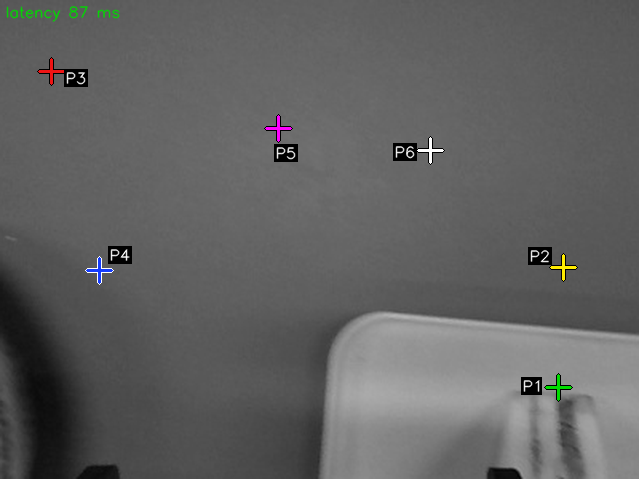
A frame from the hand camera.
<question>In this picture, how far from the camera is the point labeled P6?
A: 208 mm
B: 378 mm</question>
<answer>B: 378 mm</answer>
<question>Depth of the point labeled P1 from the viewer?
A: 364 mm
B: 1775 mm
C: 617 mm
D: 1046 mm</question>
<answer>A: 364 mm</answer>
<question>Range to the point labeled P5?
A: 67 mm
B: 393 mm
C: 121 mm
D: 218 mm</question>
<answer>B: 393 mm</answer>
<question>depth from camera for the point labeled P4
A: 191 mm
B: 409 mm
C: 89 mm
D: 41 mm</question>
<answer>B: 409 mm</answer>
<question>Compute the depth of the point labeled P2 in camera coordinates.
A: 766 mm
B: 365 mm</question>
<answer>B: 365 mm</answer>
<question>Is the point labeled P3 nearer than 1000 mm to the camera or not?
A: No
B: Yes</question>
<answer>B: Yes</answer>
